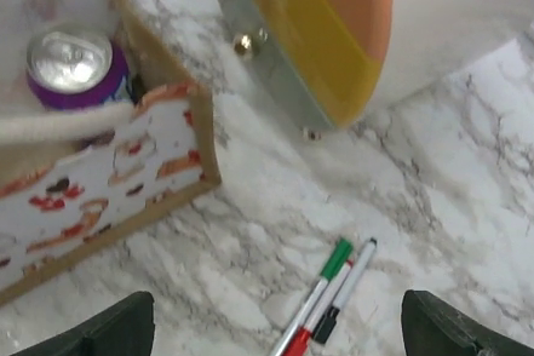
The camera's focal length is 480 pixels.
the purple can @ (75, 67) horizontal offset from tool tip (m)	0.14 to the left
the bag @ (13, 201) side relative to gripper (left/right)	left
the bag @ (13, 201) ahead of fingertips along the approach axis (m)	0.10
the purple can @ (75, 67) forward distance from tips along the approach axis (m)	0.20
